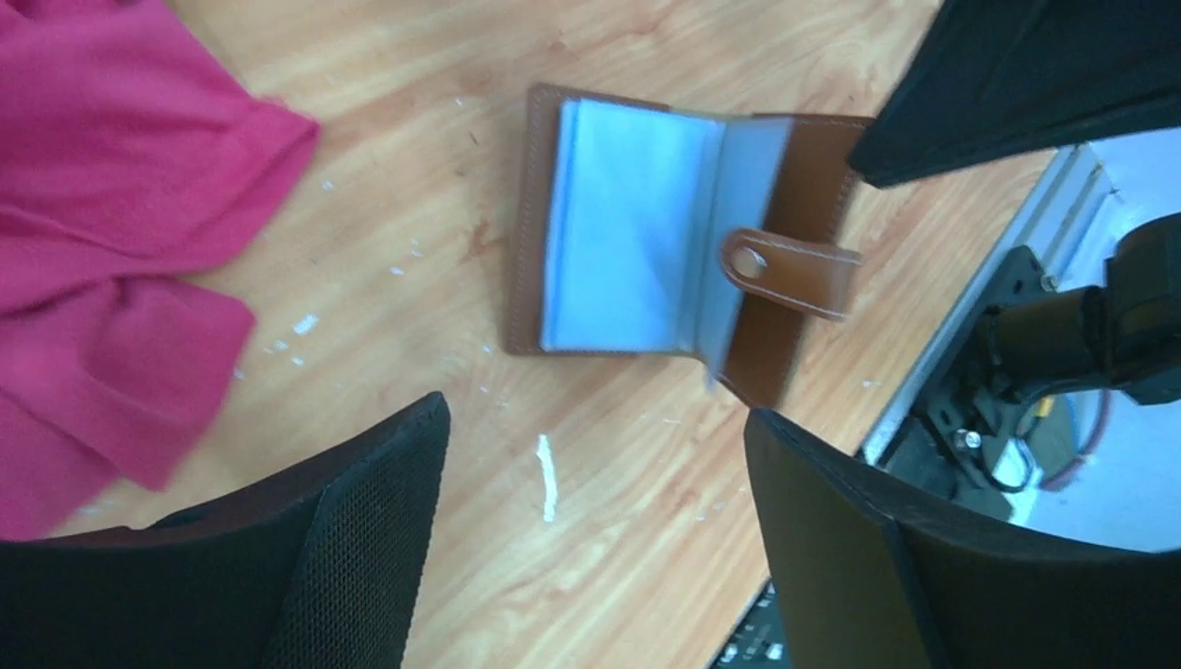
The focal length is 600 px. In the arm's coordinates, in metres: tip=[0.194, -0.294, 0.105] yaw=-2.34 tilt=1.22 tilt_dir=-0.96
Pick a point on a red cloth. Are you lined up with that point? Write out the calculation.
Red cloth: pixel (153, 160)
Spot straight below the gripper: (486, 452)
Offset right in the picture ≈ -0.122 m
Offset up in the picture ≈ 0.083 m
Picture right, in the arm's axes = (cos(yaw), sin(yaw)) = (cos(-2.34), sin(-2.34)) = (-0.696, -0.718)
Picture up, in the arm's axes = (-sin(yaw), cos(yaw)) = (0.718, -0.696)
Move = offset right × picture right + offset up × picture up = -0.122 × (-0.696, -0.718) + 0.083 × (0.718, -0.696) = (0.145, 0.030) m
New position = tip + move = (0.194, -0.294) + (0.145, 0.030) = (0.339, -0.264) m
Distance to move = √(0.145² + 0.030²) = 0.148 m
Lined up (within 0.02 m)? 0.148 ≥ 0.02, so no
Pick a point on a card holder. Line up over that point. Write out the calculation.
Card holder: pixel (678, 258)
Spot straight below the gripper: (486, 452)
Offset right in the picture ≈ 0.055 m
Offset up in the picture ≈ 0.073 m
Picture right, in the arm's axes = (cos(yaw), sin(yaw)) = (cos(-2.34), sin(-2.34)) = (-0.696, -0.718)
Picture up, in the arm's axes = (-sin(yaw), cos(yaw)) = (0.718, -0.696)
Move = offset right × picture right + offset up × picture up = 0.055 × (-0.696, -0.718) + 0.073 × (0.718, -0.696) = (0.014, -0.090) m
New position = tip + move = (0.194, -0.294) + (0.014, -0.090) = (0.208, -0.384) m
Distance to move = √(0.014² + (-0.090)²) = 0.091 m
Already lined up (within 0.02 m)? 0.091 ≥ 0.02, so no
